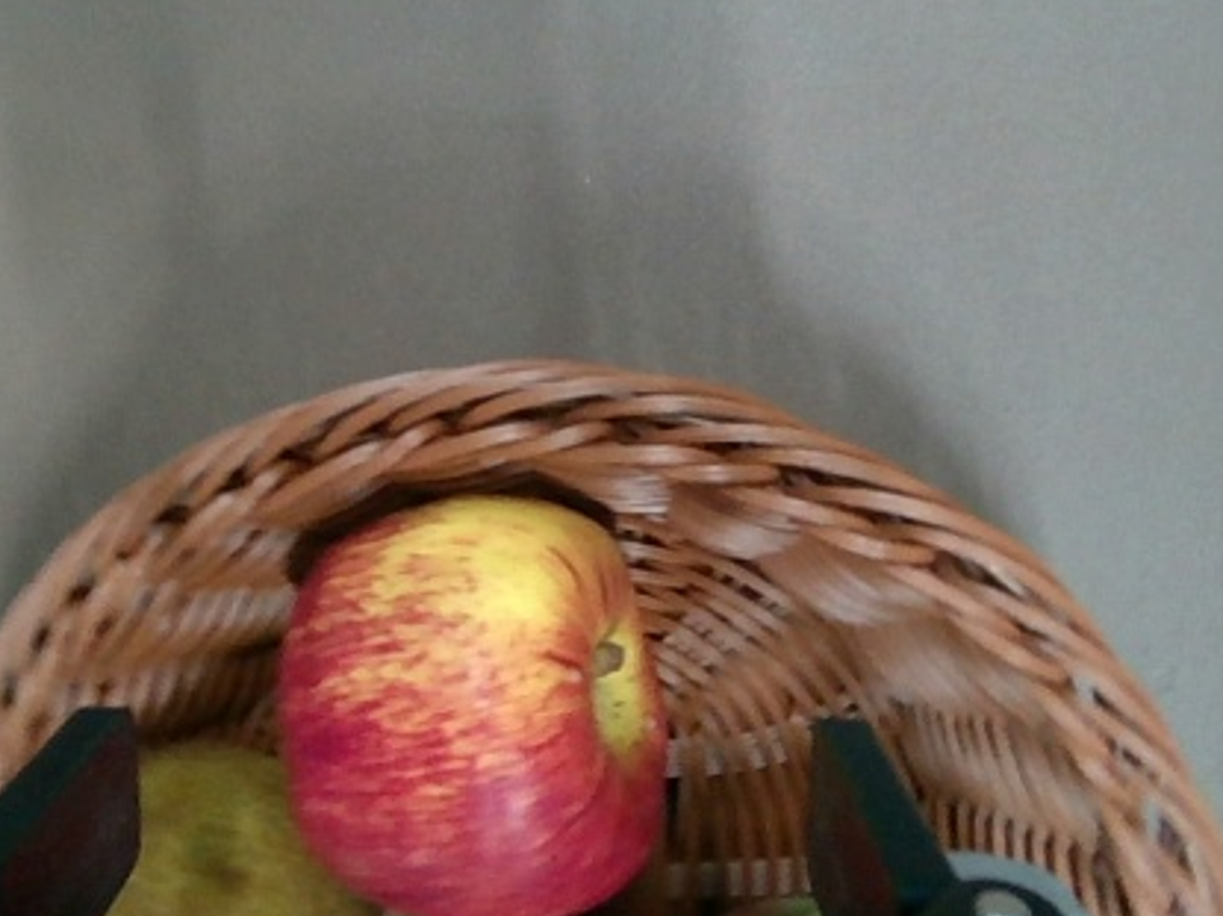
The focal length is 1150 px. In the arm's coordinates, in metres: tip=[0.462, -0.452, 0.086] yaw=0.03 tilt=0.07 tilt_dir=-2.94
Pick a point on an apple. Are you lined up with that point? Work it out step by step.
Apple: pixel (475, 705)
Going straight down, the gripper lands at: (482, 762)
Error right in the picture ~ -0.001 m
Error up in the picture ~ 0.009 m
Picture right, in the arm's axes = (cos(yaw), sin(yaw)) = (cos(0.03), sin(0.03)) = (1.000, 0.030)
Picture up, in the arm's axes = (-sin(yaw), cos(yaw)) = (-0.030, 1.000)
Move = error right * picture right + error up * picture up = -0.001 * (1.000, 0.030) + 0.009 * (-0.030, 1.000) = (-0.001, 0.009) m
New position = tip + move = (0.462, -0.452) + (-0.001, 0.009) = (0.461, -0.443) m
Length of the move = sqrt((-0.001)**2 + 0.009**2) = 0.009 m
Lined up (within 0.02 m)? 0.009 < 0.02, so yes
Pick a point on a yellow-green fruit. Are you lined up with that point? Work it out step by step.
Yellow-green fruit: pixel (219, 911)
Going straight down, the gripper lands at: (482, 762)
Error right in the picture ~ -0.050 m
Error up in the picture ~ -0.037 m
Picture right, in the arm's axes = (cos(yaw), sin(yaw)) = (cos(0.03), sin(0.03)) = (1.000, 0.030)
Picture up, in the arm's axes = (-sin(yaw), cos(yaw)) = (-0.030, 1.000)
Move = error right * picture right + error up * picture up = -0.050 * (1.000, 0.030) + (-0.037) * (-0.030, 1.000) = (-0.049, -0.038) m
New position = tip + move = (0.462, -0.452) + (-0.049, -0.038) = (0.413, -0.490) m
Length of the move = sqrt((-0.049)**2 + (-0.038)**2) = 0.062 m
Lined up (within 0.02 m)? 0.062 >= 0.02, so no
